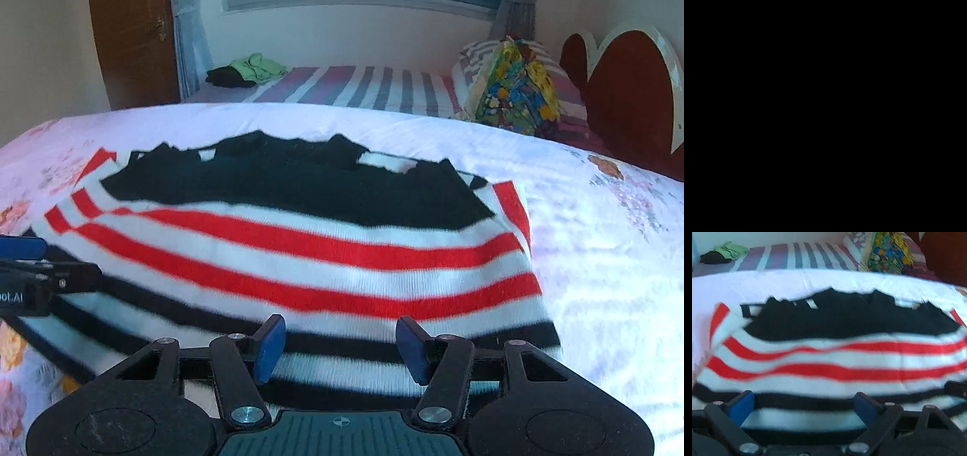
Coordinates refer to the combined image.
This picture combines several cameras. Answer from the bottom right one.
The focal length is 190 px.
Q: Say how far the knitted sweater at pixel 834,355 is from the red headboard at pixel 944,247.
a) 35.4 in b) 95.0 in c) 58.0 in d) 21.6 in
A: c
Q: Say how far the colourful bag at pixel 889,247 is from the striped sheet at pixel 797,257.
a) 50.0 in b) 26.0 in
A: b
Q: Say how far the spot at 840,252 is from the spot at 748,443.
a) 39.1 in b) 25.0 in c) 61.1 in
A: c
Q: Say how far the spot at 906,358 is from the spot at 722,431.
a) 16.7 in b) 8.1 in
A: b
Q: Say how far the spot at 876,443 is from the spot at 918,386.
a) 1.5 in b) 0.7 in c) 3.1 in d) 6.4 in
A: d
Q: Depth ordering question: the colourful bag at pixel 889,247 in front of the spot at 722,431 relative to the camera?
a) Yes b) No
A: b
